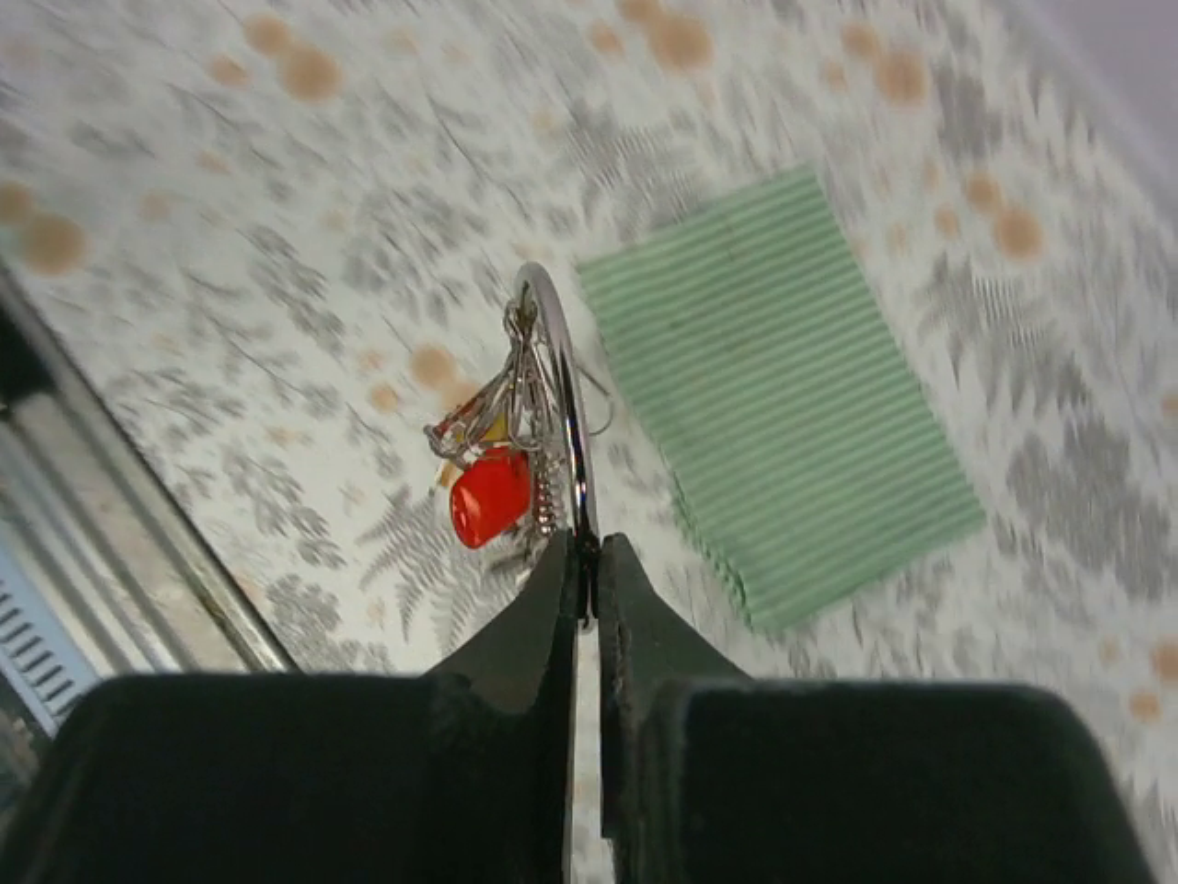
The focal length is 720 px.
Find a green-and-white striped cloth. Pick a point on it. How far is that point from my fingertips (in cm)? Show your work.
Where the fingertips would meet: at (592, 540), depth ~ 14.9 cm
Green-and-white striped cloth: at (759, 363), depth ~ 49.2 cm
Forward = object depth - fingertip depth = 49.2 - 14.9 = 34.3 cm
Right of the fingertips ~ 11.2 cm
Down from the fingertips ~ -7.8 cm
Total distance = sqrt(forward**2 + right**2 + down**2) = sqrt(34.3**2 + 11.2**2 + (-7.8)**2) = 36.9 cm
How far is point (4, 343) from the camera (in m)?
0.446
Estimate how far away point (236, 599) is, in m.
0.447
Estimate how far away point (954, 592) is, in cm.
49.9
